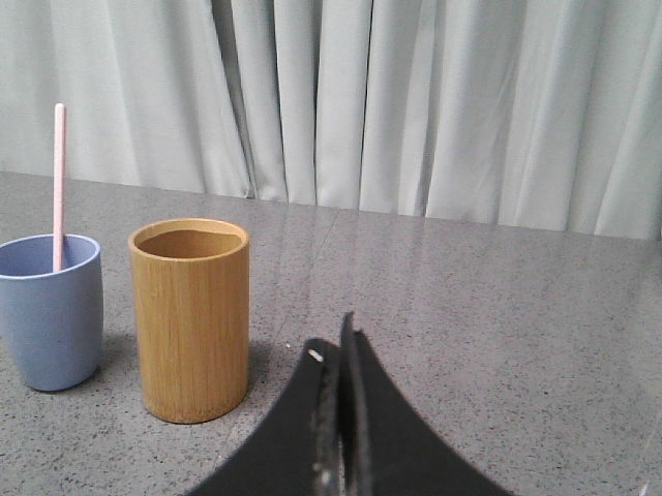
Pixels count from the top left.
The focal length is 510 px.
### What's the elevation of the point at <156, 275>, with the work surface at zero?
around 0.118 m

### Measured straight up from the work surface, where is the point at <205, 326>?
around 0.080 m

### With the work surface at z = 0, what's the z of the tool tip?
around 0.196 m

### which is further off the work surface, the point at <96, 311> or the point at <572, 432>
the point at <96, 311>

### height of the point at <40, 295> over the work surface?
around 0.088 m

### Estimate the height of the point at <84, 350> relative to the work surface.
around 0.031 m

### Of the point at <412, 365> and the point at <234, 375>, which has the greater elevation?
the point at <234, 375>

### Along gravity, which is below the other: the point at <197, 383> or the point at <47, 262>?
the point at <197, 383>

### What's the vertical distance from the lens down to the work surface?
around 0.269 m

